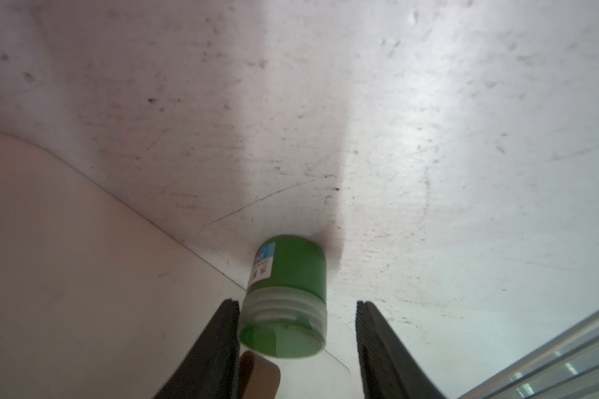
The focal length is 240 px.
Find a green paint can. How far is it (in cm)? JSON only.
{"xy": [281, 327], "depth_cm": 8.2}
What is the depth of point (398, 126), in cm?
7.2
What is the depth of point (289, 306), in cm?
8.3
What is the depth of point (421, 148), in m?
0.07
